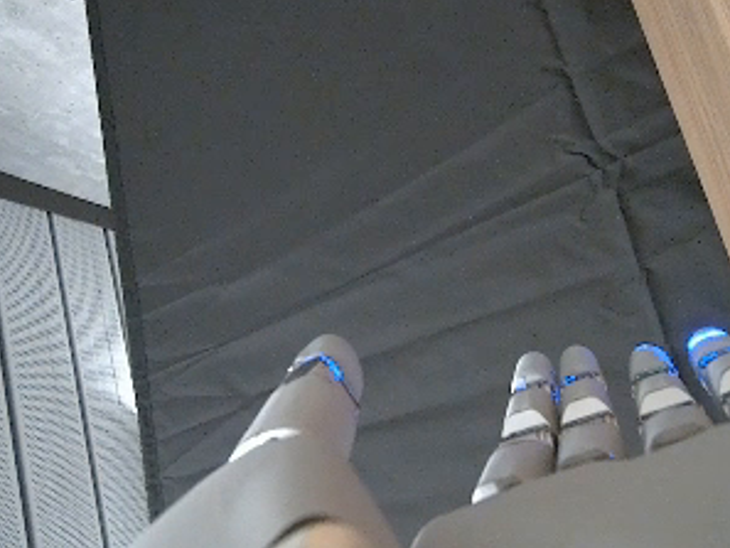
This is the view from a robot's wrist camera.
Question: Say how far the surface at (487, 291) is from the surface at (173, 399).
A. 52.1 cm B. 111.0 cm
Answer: A. 52.1 cm

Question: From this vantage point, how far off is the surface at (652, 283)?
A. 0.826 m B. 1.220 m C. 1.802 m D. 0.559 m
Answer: D. 0.559 m

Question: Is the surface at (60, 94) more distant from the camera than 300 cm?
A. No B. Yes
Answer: A. No

